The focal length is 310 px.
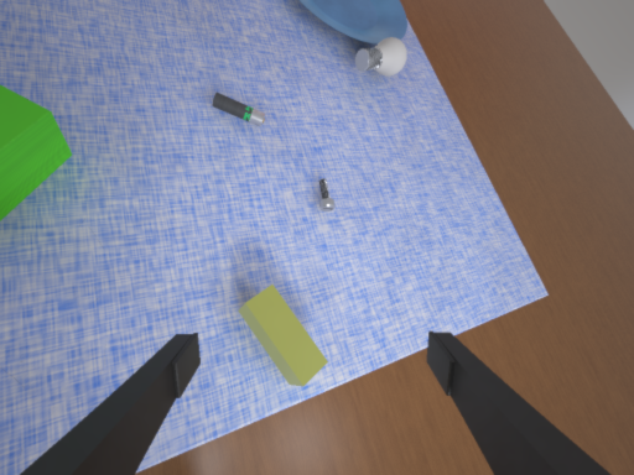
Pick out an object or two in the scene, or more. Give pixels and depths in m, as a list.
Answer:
- block (282,337): 0.216 m
- bolt (326,202): 0.298 m
- battery (238,109): 0.301 m
- bulb (383,57): 0.399 m

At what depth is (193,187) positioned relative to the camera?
0.873ft

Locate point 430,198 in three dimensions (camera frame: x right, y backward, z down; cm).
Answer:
(14.1, -38.1, -4.9)

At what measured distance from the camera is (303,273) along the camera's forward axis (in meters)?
0.28

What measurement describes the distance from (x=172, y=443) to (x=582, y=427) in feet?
6.36

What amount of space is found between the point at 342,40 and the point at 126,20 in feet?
0.88

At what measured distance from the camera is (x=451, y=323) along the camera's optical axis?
12.59 inches

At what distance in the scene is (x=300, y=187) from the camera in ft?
1.02

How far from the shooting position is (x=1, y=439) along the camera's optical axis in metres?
0.17

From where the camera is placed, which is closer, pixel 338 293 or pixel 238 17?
pixel 338 293

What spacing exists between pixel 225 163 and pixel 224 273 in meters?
0.11

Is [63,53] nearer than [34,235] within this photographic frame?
No

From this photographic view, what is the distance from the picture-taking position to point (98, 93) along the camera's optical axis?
26.5cm

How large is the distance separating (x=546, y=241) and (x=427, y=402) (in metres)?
1.35

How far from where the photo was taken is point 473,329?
1.37 meters

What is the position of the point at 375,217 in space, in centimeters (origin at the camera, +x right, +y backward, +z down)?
(6.4, -33.5, -2.2)

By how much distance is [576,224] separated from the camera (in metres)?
2.07

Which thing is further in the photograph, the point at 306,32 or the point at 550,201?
the point at 550,201
